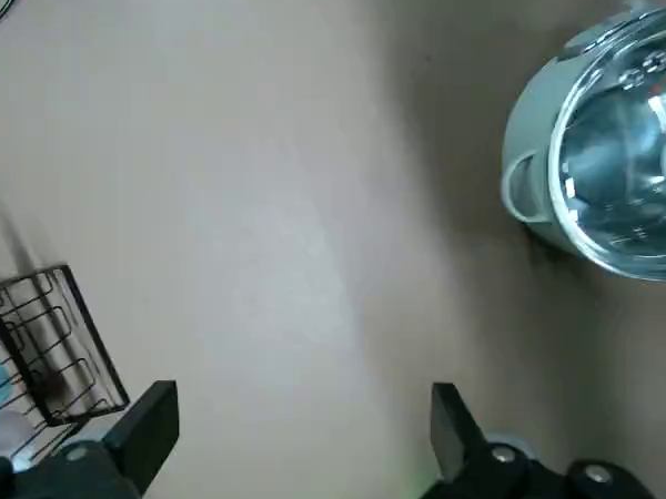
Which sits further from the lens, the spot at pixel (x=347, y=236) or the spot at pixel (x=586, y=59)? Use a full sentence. As for the spot at pixel (x=586, y=59) and the spot at pixel (x=347, y=236), the farther away is the spot at pixel (x=347, y=236).
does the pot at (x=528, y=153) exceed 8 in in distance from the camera yes
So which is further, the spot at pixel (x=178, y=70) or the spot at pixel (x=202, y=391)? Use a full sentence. Out of the spot at pixel (x=178, y=70) and the spot at pixel (x=202, y=391), the one further from the camera is the spot at pixel (x=202, y=391).
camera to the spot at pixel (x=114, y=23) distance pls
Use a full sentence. The camera sees the spot at pixel (x=114, y=23) at a depth of 20.1 in.
